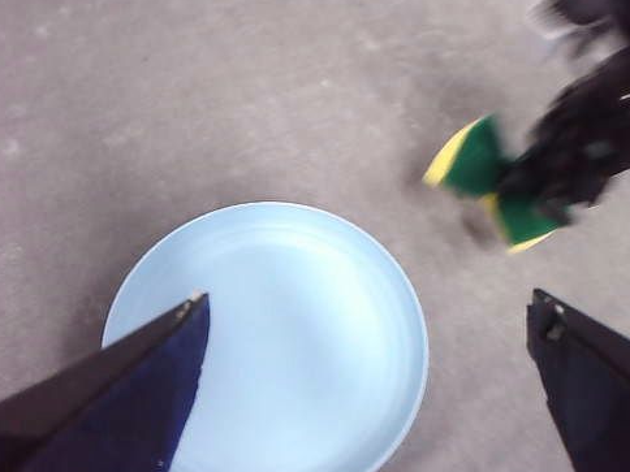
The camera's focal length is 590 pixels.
teleop check: sideways distance from claw to the plate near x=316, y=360?
a) 35 mm right
b) 35 mm left

b

From this vantage point, how far off is the sponge?
a) 3936 mm
b) 946 mm
c) 463 mm
d) 1929 mm

c

Find the gripper-frame vertical offset from the pointing axis to the plate.
a) 170 mm down
b) 170 mm up

a

Would the tool's pointing direction hit within 50 mm of the sponge?
a) Yes
b) No

b

Guess how far the plate is from the lens.
a) 391 mm
b) 682 mm
c) 2078 mm
d) 1191 mm

a

